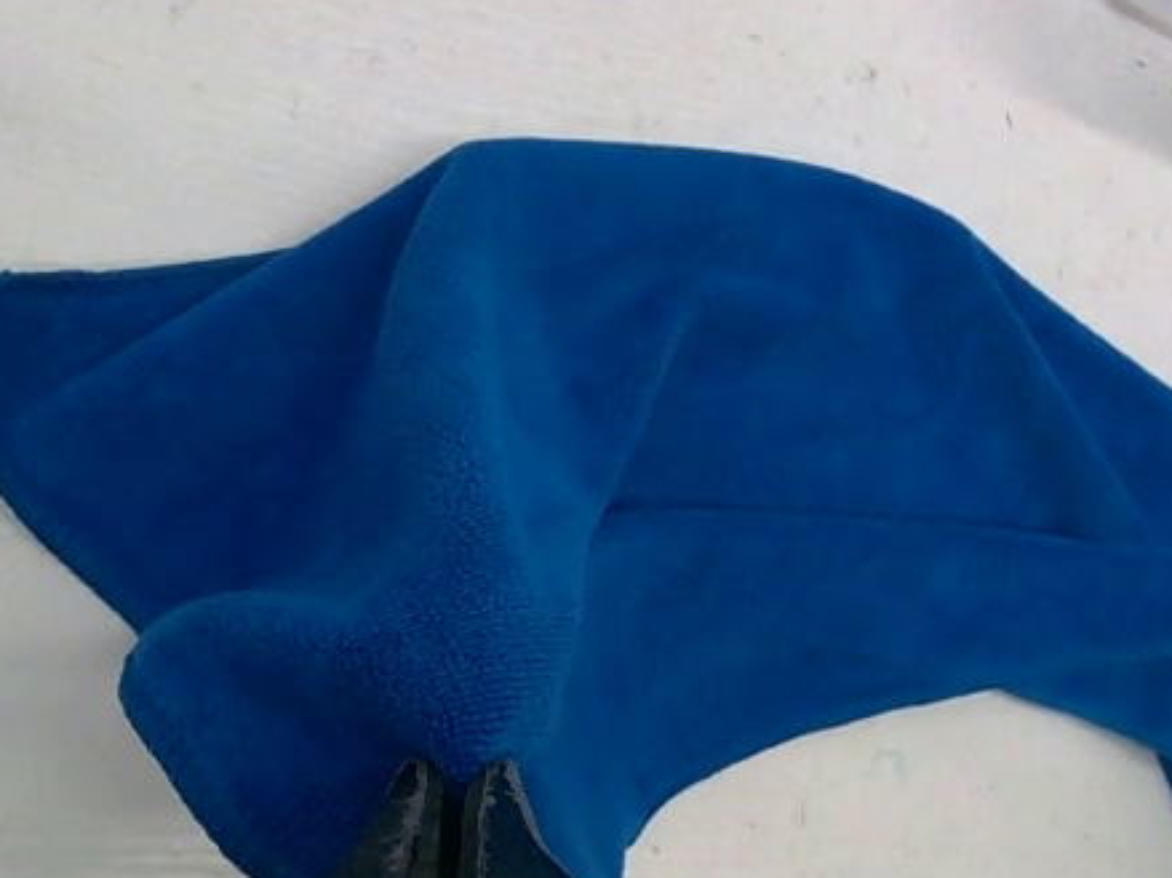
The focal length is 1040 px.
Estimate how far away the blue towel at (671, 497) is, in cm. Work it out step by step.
True size: about 18.4 cm
Opposite edges: (644, 823), (700, 153)
Apparent size = sqrt((700 - 644)^2 + (823 - 153)^2) = 672 px
Distance from the camera = focal length * true size / apparent size = 1040 * 18.4 / 672 = 28.5 cm
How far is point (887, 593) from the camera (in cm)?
30.5
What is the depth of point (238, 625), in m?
0.177
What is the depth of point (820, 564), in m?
0.299
